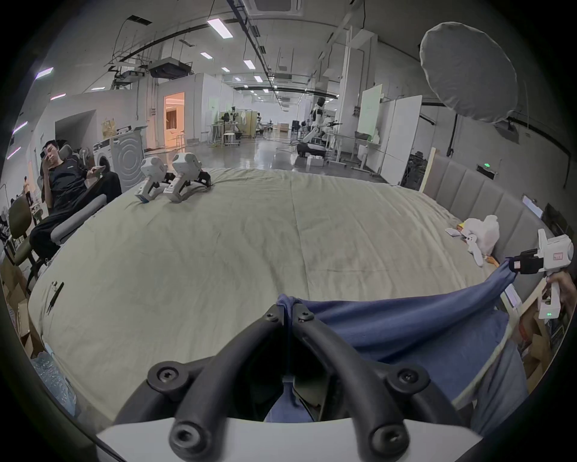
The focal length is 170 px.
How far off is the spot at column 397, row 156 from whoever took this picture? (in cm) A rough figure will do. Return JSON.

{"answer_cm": 250}

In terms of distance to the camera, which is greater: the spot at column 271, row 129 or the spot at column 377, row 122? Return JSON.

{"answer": "spot at column 271, row 129"}

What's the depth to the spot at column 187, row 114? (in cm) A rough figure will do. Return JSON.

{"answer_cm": 475}

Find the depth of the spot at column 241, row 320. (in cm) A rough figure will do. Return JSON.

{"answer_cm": 25}

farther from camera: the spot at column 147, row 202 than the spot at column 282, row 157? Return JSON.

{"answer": false}

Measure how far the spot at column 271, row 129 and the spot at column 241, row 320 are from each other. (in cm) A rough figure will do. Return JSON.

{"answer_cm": 705}

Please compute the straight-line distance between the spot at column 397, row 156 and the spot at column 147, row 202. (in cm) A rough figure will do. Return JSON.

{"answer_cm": 345}

